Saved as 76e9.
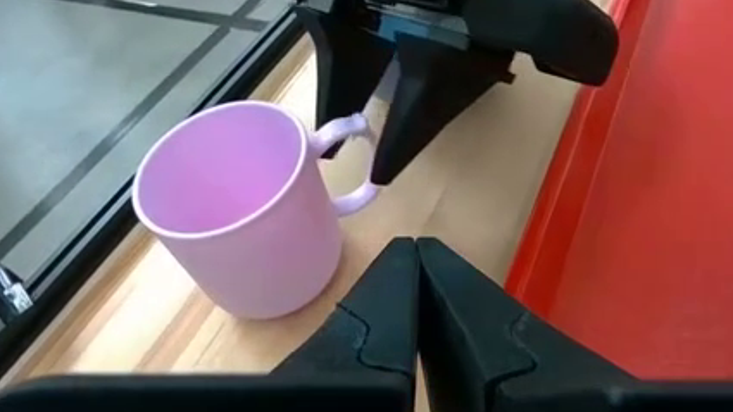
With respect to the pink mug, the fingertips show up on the right side of the frame.
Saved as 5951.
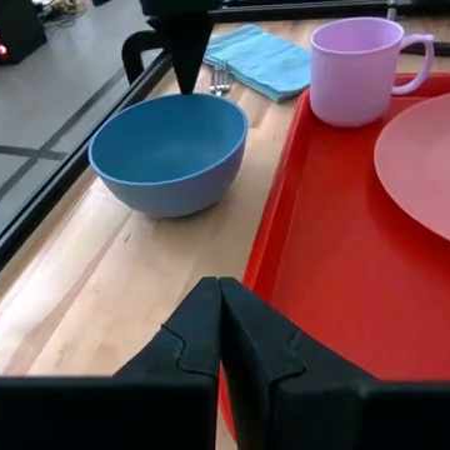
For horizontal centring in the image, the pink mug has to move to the left.
